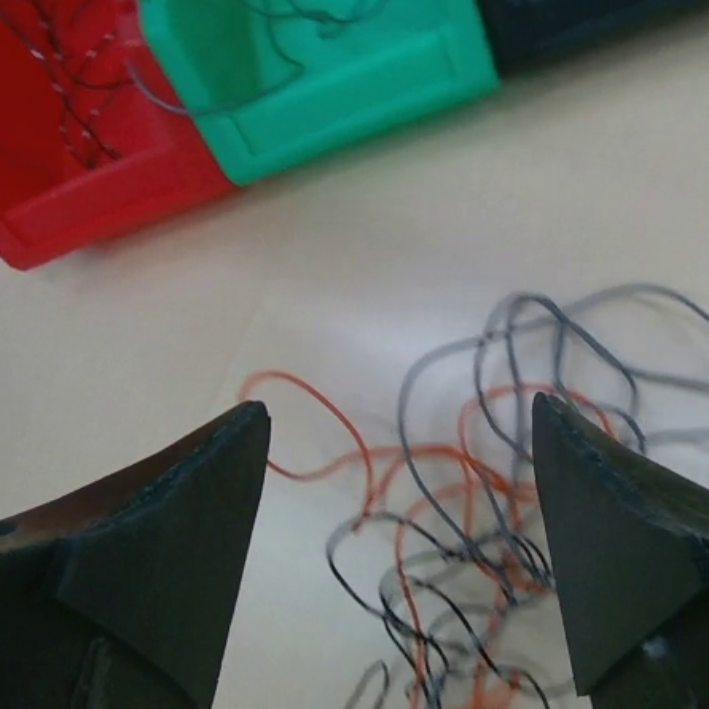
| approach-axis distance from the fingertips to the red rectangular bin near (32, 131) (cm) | 20.3 |
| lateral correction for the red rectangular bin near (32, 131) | left |
